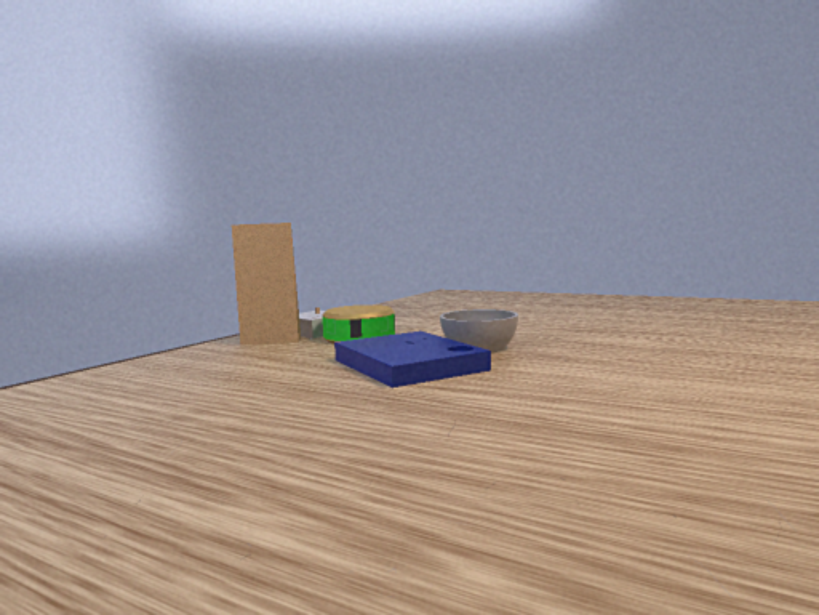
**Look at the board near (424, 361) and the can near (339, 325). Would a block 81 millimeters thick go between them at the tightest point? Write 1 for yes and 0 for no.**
0

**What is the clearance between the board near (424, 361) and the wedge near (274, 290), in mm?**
118

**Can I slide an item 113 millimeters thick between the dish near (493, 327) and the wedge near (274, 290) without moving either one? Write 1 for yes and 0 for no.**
1

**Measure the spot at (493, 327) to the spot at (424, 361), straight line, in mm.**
117

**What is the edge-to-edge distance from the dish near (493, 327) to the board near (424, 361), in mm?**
8

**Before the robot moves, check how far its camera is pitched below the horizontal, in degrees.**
8

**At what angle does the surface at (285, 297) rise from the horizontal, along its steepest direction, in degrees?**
90

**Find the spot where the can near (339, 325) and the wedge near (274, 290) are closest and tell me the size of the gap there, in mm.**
29

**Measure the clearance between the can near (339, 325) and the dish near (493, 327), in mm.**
73

